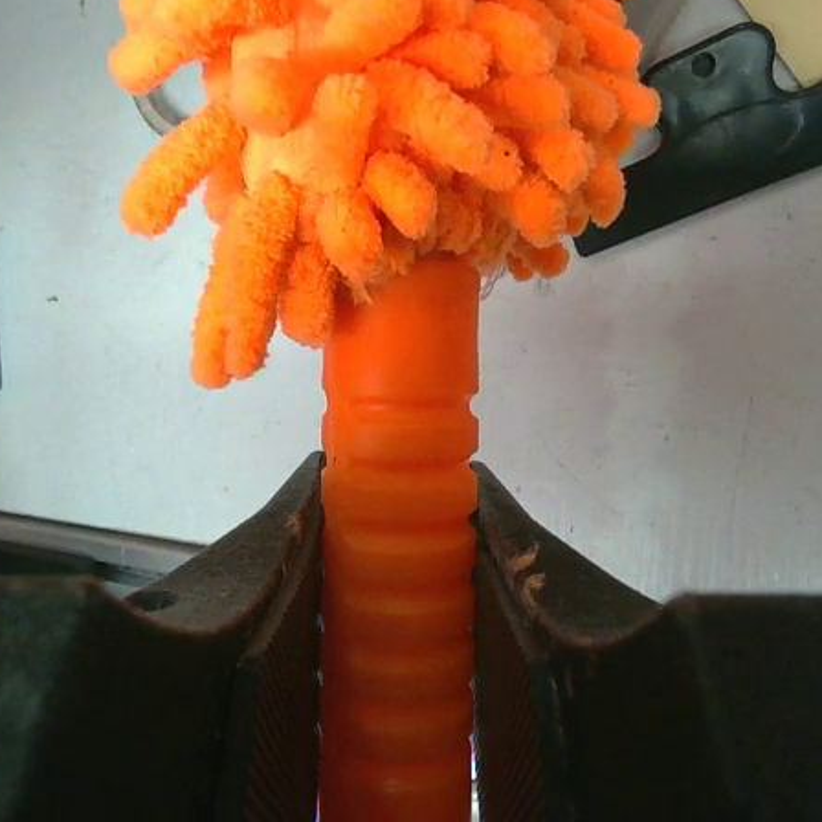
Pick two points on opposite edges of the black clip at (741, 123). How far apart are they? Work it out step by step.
Physical size ≈ 4.3 cm
Endpoints: (708, 39), (765, 184)
Size in pixels = √((765 − 708)² + (184 − 39)²) = 156 px
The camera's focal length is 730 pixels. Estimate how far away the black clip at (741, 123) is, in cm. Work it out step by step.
Depth = focal length × physical size / size in pixels = 730 × 4.3 / 156 = 20.1 cm
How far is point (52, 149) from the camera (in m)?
0.333
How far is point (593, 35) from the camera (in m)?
0.111
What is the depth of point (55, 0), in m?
0.334
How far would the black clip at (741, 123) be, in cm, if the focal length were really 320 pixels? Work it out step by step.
Depth = focal length × physical size / size in pixels = 320 × 4.3 / 156 = 8.8 cm
